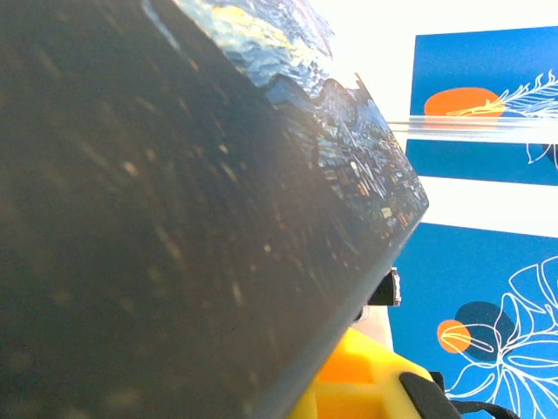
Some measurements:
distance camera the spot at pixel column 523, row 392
I'd estimate 24.3 inches.
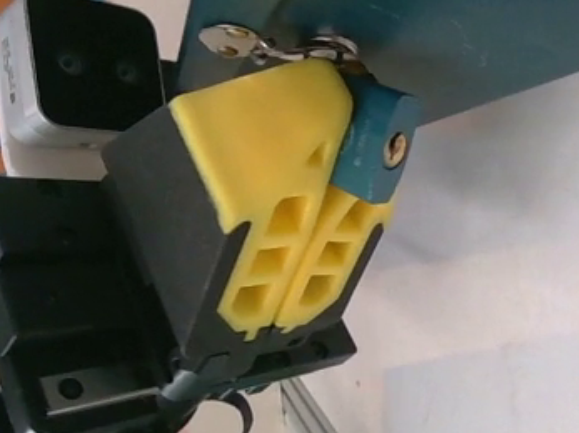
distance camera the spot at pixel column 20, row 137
I'd estimate 8.0 inches.
